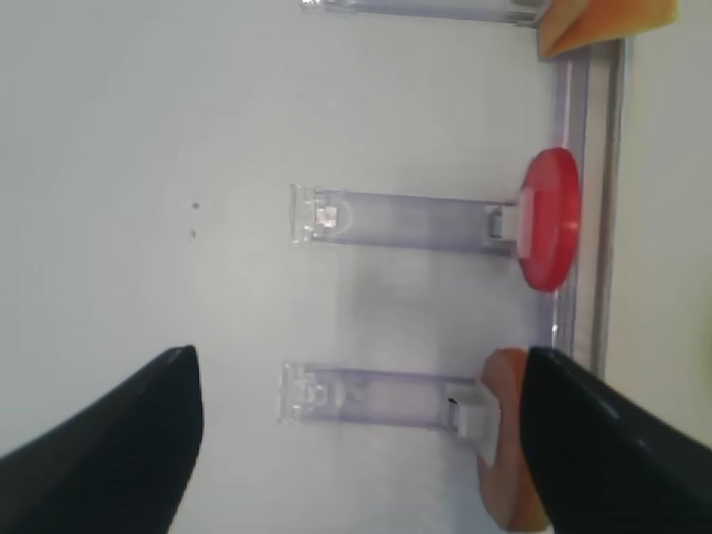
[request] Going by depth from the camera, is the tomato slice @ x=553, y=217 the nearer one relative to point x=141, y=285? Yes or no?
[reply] yes
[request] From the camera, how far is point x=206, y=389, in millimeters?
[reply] around 358 millimeters
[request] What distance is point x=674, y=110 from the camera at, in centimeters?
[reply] around 36.1 centimeters
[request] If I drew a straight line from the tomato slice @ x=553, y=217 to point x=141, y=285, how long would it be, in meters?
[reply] around 0.258 meters
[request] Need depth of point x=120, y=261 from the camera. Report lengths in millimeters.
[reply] around 359 millimeters
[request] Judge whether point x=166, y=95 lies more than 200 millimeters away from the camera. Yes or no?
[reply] yes
